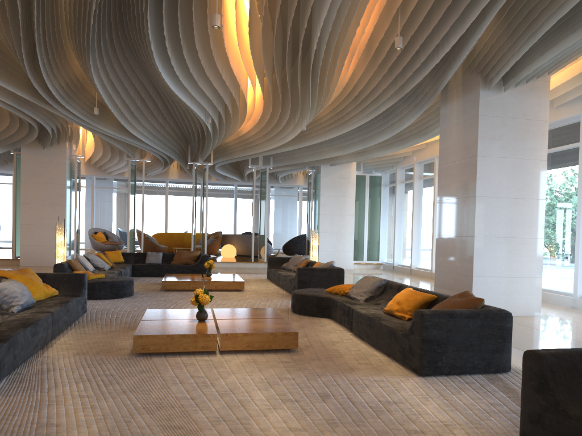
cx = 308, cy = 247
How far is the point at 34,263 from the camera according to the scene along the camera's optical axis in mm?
15141

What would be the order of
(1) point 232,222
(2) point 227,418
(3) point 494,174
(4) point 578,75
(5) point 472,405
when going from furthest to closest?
(1) point 232,222 > (4) point 578,75 > (3) point 494,174 > (5) point 472,405 > (2) point 227,418

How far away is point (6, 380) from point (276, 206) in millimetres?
20779

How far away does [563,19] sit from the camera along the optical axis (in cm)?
578

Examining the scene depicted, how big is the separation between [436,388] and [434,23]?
4.12m

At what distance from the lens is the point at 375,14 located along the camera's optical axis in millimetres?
6579

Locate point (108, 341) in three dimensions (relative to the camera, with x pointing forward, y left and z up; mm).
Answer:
(5439, 2154, -1020)

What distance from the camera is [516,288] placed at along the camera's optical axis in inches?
316

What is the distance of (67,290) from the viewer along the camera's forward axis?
681cm

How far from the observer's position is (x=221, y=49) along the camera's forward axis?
837 centimetres

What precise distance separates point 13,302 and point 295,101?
288 inches

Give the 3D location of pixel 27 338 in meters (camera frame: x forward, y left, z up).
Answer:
(4.49, 2.50, -0.82)

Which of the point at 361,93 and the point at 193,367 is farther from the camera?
the point at 361,93

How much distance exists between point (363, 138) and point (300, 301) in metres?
6.81

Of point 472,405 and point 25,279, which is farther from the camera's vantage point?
point 25,279

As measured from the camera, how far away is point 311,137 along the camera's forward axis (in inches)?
504

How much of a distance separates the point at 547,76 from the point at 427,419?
6.74m

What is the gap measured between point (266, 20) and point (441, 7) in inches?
137

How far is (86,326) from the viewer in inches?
244

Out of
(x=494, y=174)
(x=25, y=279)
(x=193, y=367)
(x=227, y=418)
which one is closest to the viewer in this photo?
(x=227, y=418)

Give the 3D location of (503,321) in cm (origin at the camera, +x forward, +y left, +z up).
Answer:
(452, -175, -66)

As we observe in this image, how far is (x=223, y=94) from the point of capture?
31.4 feet

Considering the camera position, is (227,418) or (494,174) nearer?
(227,418)
